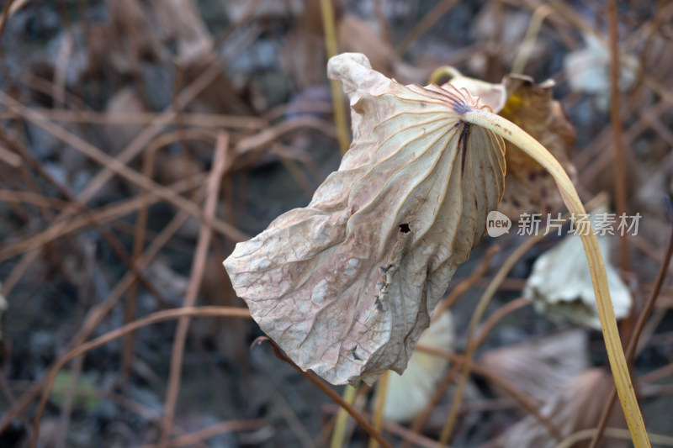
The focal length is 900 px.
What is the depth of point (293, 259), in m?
0.568
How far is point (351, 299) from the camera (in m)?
0.567
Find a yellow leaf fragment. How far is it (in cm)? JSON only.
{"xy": [375, 229], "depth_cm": 56.7}
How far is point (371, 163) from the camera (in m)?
0.569
